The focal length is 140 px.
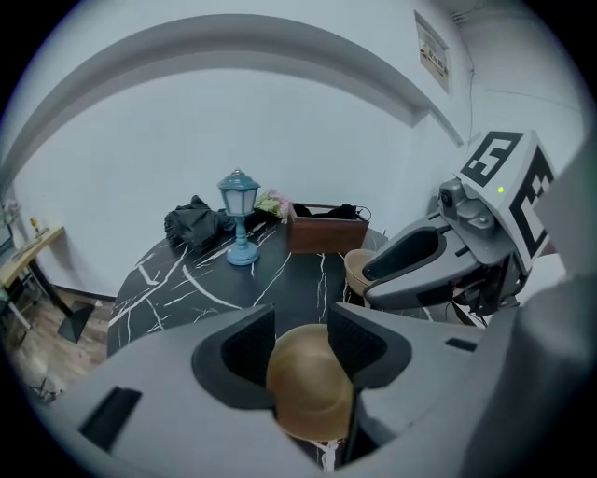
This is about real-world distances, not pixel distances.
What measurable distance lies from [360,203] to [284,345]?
0.822m

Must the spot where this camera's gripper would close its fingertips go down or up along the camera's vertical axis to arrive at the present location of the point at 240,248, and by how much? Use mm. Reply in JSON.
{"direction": "up", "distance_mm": 27}

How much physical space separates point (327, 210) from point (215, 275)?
1.121ft

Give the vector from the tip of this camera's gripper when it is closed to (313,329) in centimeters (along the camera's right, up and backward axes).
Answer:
(0.7, -5.1, -3.2)

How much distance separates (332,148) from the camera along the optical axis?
1.930 ft

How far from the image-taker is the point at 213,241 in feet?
1.054

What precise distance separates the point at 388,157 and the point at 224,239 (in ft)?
3.085

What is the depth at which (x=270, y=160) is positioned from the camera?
537 mm

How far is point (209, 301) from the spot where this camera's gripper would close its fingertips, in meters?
0.187

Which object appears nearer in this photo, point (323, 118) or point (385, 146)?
point (323, 118)

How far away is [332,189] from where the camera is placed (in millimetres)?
689

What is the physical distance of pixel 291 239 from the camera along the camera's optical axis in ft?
1.066

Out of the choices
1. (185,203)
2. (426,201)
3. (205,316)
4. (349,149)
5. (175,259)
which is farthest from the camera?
(426,201)

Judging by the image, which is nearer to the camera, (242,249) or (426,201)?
(242,249)

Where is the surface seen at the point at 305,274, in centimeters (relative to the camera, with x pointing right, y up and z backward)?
(1.1, -7.9, -28.4)

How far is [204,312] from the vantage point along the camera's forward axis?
0.177 m

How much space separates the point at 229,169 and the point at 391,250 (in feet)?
1.980

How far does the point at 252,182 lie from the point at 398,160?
94.7cm

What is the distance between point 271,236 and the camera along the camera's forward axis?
40.6 centimetres

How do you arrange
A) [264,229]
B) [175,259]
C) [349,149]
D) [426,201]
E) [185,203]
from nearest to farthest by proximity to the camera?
[175,259], [264,229], [185,203], [349,149], [426,201]

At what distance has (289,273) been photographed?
0.283m

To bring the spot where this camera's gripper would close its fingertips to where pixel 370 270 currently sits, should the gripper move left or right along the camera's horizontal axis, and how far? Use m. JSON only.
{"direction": "right", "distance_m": 0.073}

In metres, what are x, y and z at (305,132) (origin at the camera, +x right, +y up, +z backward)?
(0.023, 0.447, -0.519)

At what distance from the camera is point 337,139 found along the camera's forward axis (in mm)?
572

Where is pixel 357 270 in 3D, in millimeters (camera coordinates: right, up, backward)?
(125, -73, -290)

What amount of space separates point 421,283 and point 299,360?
0.153 m

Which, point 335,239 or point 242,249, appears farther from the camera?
point 335,239
